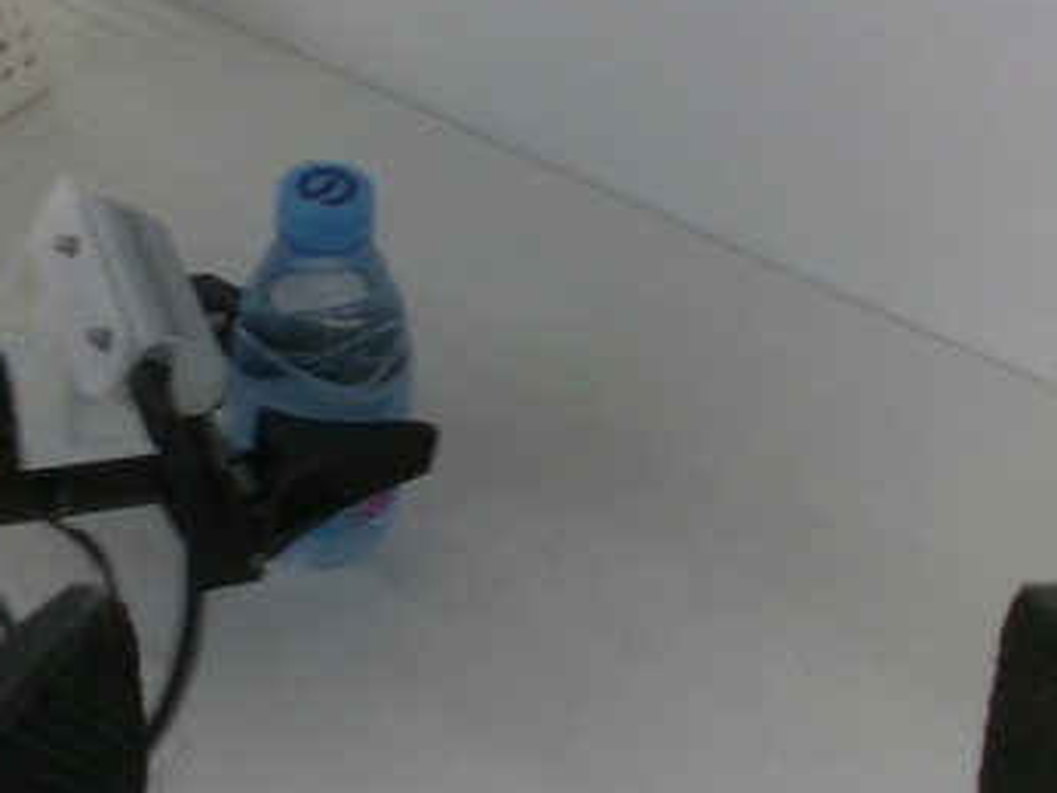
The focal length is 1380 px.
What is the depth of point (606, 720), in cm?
50.1
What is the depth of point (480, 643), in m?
0.519
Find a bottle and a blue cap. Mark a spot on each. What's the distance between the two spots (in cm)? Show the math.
Bottle: at (324, 330), depth ≈ 45.9 cm
Blue cap: at (324, 216), depth ≈ 43.4 cm
Gap across the image ≈ 3.6 cm
Depth gap = 45.9 − 43.4 = 2.5 cm
Straight-line distance = √(gap across the image² + depth gap²) = √(3.6² + 2.5²) = 4.4 cm
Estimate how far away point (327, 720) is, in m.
0.492
